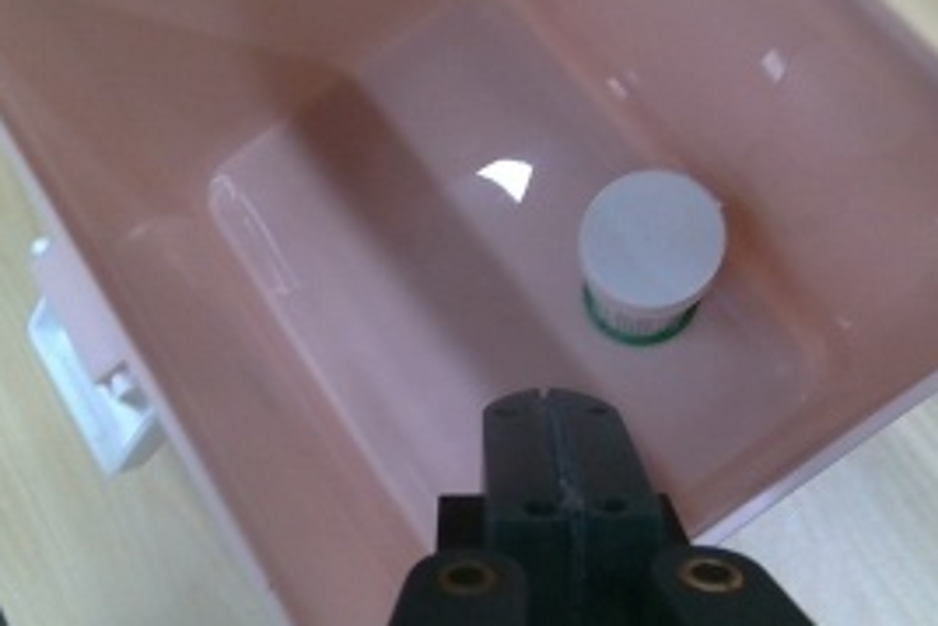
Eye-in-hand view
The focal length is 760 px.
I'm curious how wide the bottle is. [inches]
It measures about 1.5 inches.
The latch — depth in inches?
That's 6.0 inches.
